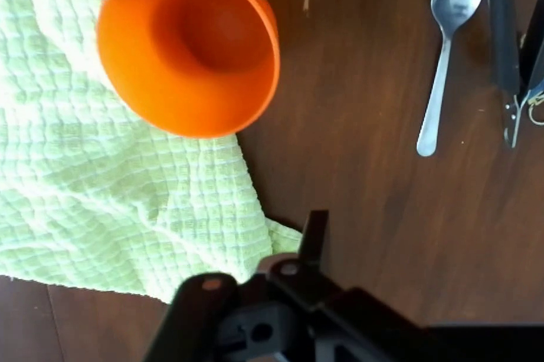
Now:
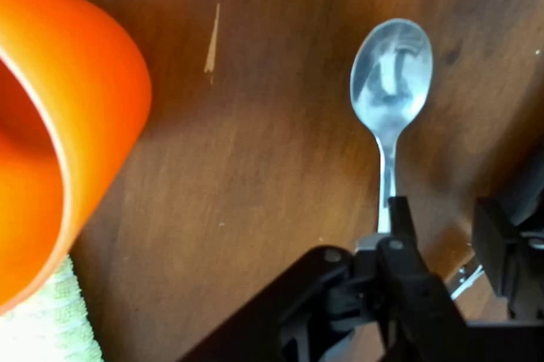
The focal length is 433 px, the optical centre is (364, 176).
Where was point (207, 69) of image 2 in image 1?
[305, 8]
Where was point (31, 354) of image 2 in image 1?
[223, 188]
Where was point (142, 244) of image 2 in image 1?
[273, 124]
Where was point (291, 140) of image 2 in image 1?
[357, 48]
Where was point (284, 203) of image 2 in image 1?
[355, 90]
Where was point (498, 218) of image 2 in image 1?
on the gripper
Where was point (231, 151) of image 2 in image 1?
[321, 59]
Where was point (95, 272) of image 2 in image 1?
[248, 144]
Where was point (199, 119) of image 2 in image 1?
[301, 40]
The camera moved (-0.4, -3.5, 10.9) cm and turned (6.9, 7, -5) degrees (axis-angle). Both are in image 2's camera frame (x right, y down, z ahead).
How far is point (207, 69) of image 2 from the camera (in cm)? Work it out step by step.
In image 1: (305, 8)
Lens distortion: small
With the camera's turn undone = (305, 8) rotated by (-6.9, -7, 5) degrees = (266, 56)
Parallax in x = 266 - 207 = 59 px
Pixels from centre = 266 - 364 = -98 px
Depth = (focal length · move right - pixels from centre · move ahead) / parallax = (433 · (-0.4) - (-98) · 10.9) / 59 = (-173.2 - (-1068.2)) / 59 = 895 / 59 = 15.2 cm
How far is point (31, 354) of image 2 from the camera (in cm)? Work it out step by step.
In image 1: (223, 188)
Lens distortion: small
With the camera's turn undone = (223, 188) rotated by (-6.9, -7, 5) degrees = (157, 227)
Parallax in y = 227 - 354 = -127 px
Pixels from centre = 227 - 176 = 51 px
Depth = (focal length · move down - pixels from centre · move ahead) / parallax = (433 · (-3.5) - 51 · 10.9) / (-127) = (-1515.5 - 555.9) / (-127) = -2071.4 / (-127) = 16.3 cm
